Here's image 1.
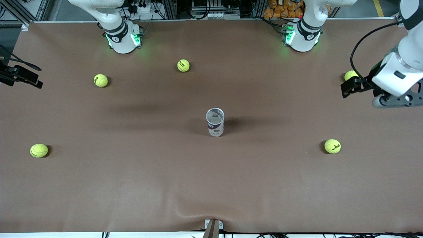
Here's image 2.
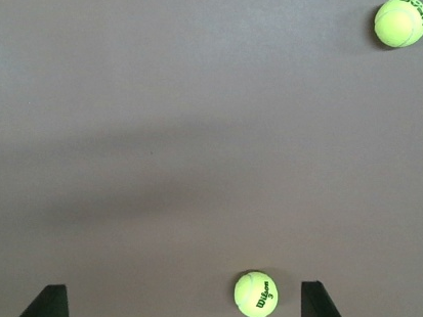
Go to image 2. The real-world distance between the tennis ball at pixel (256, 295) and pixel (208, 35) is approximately 39.6 centimetres.
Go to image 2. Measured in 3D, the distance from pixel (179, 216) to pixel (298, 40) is 32.5 centimetres.
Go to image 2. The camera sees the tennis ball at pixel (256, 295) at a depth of 60.7 centimetres.
